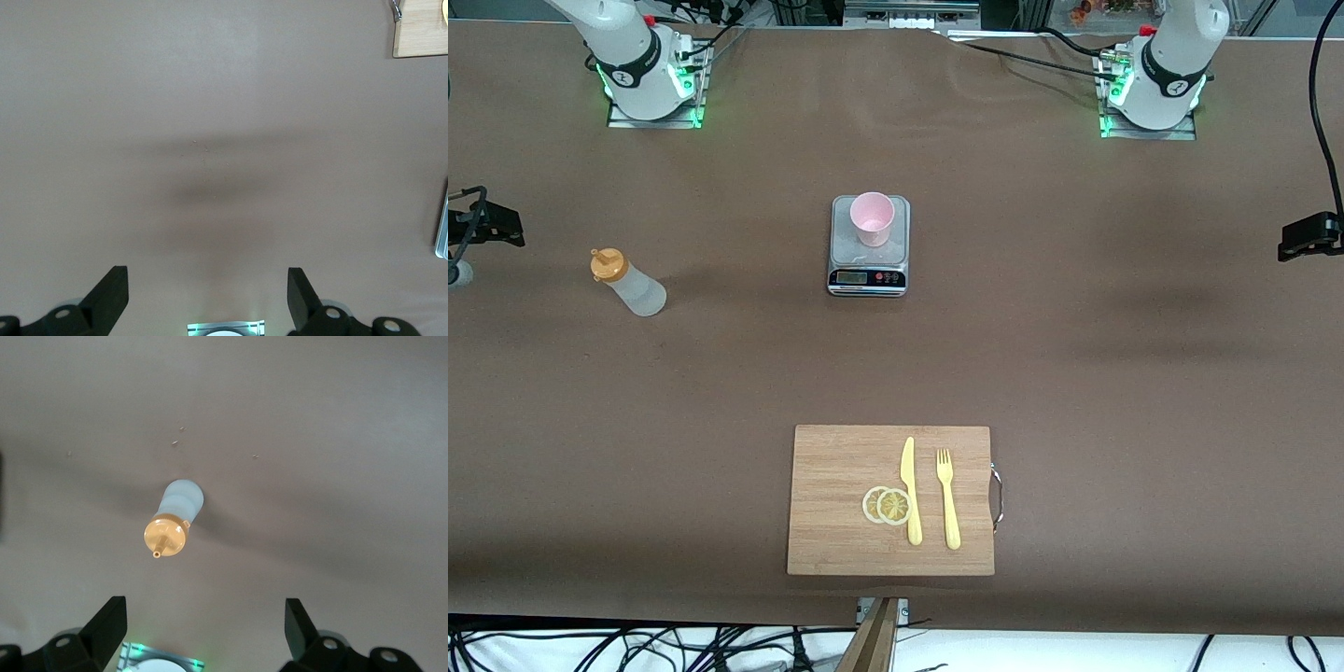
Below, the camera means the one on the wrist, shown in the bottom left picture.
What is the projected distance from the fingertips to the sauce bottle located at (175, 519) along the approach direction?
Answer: About 18.0 centimetres
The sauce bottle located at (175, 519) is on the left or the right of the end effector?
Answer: Left
